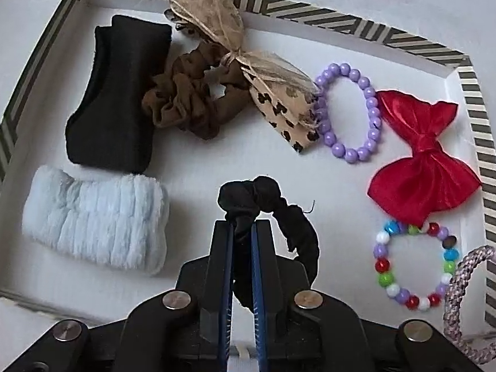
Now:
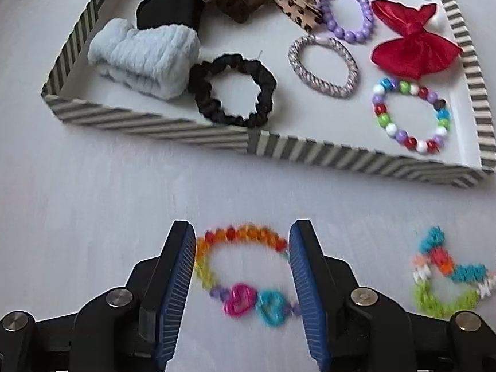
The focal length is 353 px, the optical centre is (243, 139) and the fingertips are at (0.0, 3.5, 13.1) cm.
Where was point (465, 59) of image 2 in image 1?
[483, 165]
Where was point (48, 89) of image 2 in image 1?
out of view
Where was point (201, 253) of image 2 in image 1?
out of view
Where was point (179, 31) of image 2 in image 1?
[140, 189]
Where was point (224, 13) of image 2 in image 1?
[185, 130]
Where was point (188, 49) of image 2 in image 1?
[158, 216]
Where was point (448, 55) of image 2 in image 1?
[464, 190]
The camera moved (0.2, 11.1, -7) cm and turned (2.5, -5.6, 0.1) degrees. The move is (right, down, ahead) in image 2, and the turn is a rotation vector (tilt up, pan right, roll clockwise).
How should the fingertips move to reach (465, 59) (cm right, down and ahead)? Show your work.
In image 1: (483, 165)
Lens distortion: too large to triangulate
Estimated depth ~ 26.8 cm
Right of the camera ~ 20.1 cm
Down from the camera ~ -7.2 cm
Offset = (right, down, depth) - fingertips = (20.1, -7.2, 26.8) - (0.0, 3.5, 13.1) = (20.1, -10.7, 13.7) cm
If I closed now, would that point be between the fingertips? no
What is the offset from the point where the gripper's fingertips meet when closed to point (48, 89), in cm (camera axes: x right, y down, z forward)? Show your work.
In image 1: out of view, so can't triangulate
Estimated depth ~ 22.0 cm
Right of the camera ~ -13.7 cm
Down from the camera ~ -3.6 cm
Offset = (right, down, depth) - fingertips = (-13.7, -3.6, 22.0) - (0.0, 3.5, 13.1) = (-13.7, -7.1, 8.9) cm
If I closed now, would that point be between the fingertips? no
